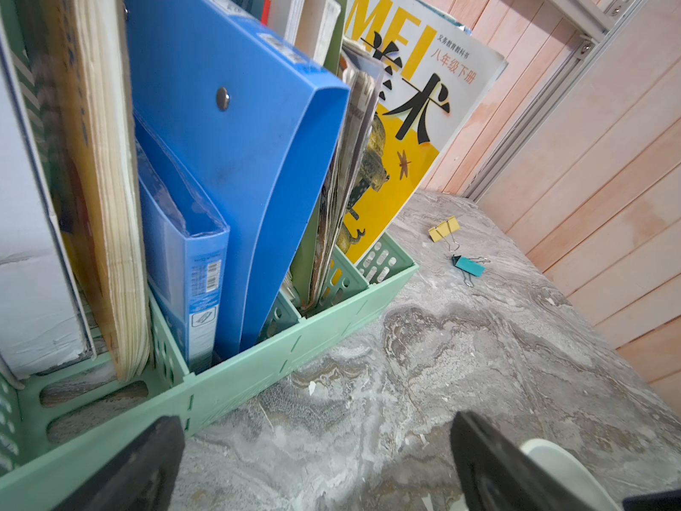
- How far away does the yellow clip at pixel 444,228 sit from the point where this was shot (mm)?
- The depth is 543 mm.
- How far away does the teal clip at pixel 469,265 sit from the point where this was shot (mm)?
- The depth is 523 mm.
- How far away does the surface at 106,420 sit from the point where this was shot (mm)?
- The depth is 182 mm.
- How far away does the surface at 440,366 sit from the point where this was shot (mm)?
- The depth is 352 mm.
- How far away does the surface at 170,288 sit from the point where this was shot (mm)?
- The depth is 141 mm.
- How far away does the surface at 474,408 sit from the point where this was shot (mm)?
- The depth is 332 mm.
